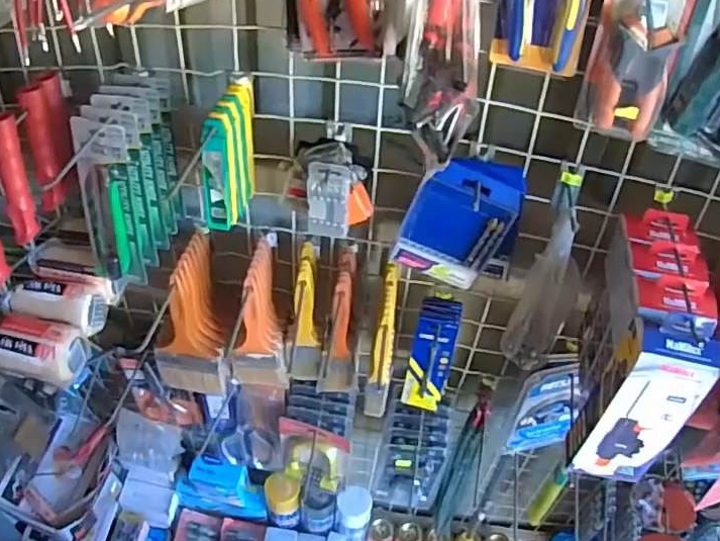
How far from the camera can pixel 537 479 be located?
114.2 centimetres

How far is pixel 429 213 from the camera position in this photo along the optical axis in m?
0.65

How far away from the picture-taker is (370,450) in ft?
3.77

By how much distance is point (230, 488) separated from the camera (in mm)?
1126

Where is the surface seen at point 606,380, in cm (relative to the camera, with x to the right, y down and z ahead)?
(24.5, 10.5, 57.6)

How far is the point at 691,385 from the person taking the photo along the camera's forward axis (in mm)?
513

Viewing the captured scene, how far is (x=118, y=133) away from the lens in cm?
55.8

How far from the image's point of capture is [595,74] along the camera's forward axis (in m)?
0.53

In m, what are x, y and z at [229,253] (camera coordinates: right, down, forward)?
(-0.168, -0.022, 0.794)

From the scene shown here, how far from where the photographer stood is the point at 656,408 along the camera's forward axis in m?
0.54

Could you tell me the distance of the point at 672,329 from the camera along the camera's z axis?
506mm

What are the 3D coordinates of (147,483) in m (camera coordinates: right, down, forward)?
(-0.440, 0.440, 1.189)
